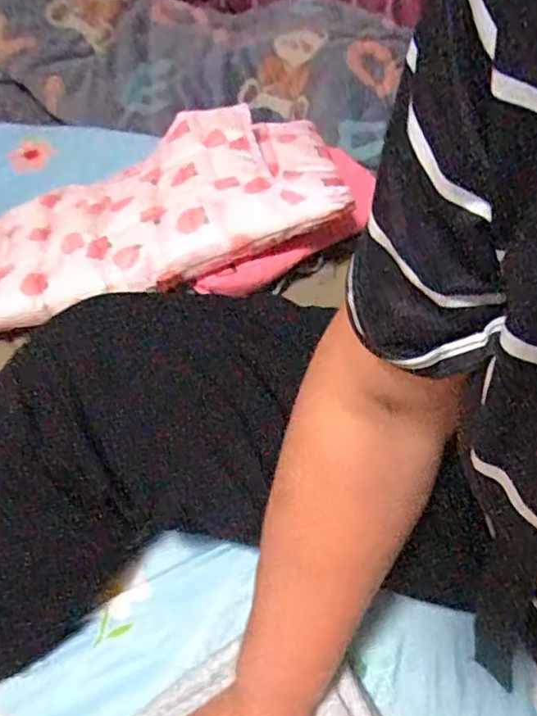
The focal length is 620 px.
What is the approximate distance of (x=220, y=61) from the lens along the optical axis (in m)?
1.590

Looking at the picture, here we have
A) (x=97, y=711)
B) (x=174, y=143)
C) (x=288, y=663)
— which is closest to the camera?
(x=288, y=663)

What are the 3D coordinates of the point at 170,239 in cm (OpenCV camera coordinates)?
(-7.8, -9.3, 52.5)

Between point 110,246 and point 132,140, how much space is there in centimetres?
35.0

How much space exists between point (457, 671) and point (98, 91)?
5.056 feet

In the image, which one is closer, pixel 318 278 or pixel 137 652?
pixel 137 652

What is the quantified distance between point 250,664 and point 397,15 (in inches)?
64.78

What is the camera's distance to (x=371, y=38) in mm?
1544

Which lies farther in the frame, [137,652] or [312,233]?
[312,233]

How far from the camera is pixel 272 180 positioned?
543 mm

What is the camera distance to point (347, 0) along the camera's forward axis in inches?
62.96

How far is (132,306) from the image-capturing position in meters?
0.462

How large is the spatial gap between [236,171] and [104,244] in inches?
5.08

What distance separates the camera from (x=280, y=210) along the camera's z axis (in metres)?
0.511

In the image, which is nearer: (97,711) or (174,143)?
(97,711)

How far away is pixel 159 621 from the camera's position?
45.7 centimetres

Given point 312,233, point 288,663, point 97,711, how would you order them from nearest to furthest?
point 288,663
point 97,711
point 312,233

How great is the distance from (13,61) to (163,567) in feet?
5.328

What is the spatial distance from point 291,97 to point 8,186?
85.6 cm

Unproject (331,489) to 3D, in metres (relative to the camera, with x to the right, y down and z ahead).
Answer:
(0.035, 0.073, 0.332)

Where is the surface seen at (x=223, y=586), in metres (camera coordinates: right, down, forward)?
(-0.034, 0.177, 0.462)

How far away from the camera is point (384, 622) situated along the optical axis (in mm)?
436

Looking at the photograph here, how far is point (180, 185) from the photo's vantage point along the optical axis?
0.572 m
